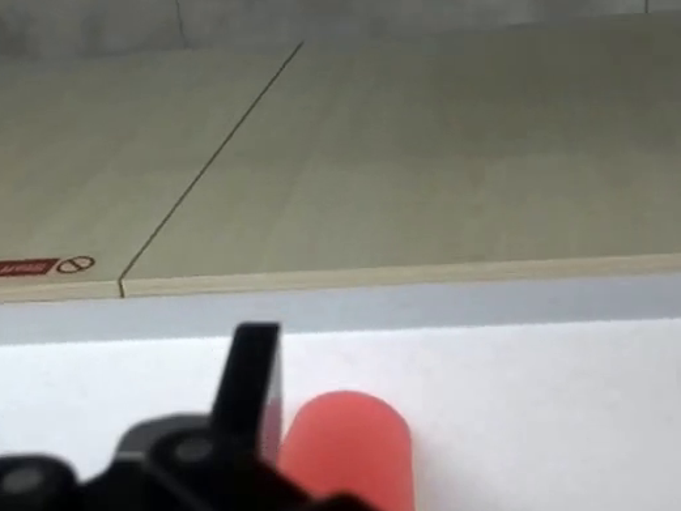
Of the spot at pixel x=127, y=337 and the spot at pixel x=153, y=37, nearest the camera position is the spot at pixel x=127, y=337.
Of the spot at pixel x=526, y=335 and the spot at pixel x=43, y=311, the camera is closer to the spot at pixel x=526, y=335.
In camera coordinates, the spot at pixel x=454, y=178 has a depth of 64.0 centimetres.
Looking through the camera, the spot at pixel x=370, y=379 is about 44.5 centimetres away.
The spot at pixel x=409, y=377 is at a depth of 44.2 centimetres.
